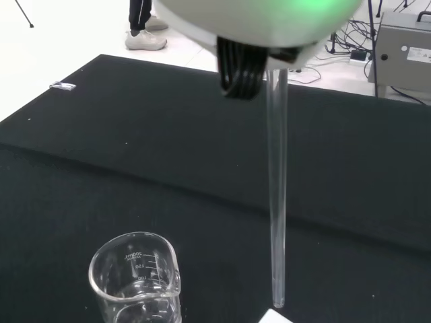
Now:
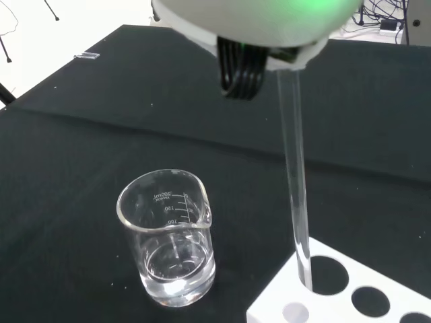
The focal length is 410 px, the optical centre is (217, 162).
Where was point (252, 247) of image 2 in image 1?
[218, 303]
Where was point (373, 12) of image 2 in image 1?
[344, 41]
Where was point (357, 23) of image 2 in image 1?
[329, 51]
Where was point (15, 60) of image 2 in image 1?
out of view
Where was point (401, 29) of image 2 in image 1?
[370, 60]
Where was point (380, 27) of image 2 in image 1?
[351, 57]
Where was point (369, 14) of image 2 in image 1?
[340, 43]
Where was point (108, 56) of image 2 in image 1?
[85, 87]
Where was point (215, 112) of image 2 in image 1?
[189, 155]
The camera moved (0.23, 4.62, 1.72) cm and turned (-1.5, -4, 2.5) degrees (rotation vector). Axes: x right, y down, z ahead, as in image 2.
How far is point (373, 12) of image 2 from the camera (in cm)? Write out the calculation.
In image 1: (344, 41)
Lens distortion: small
Without the rotation = (344, 41) rotated by (1.5, 4, -2.5) degrees = (371, 20)
Shift in y = 20 - 12 = 8 px, too small to triangulate
Estimated depth: about 263.7 cm
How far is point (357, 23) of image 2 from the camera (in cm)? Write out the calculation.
In image 1: (329, 51)
Lens distortion: small
Without the rotation = (329, 51) rotated by (1.5, 4, -2.5) degrees = (356, 31)
Shift in y = 31 - 23 = 8 px, too small to triangulate
Estimated depth: about 260.1 cm
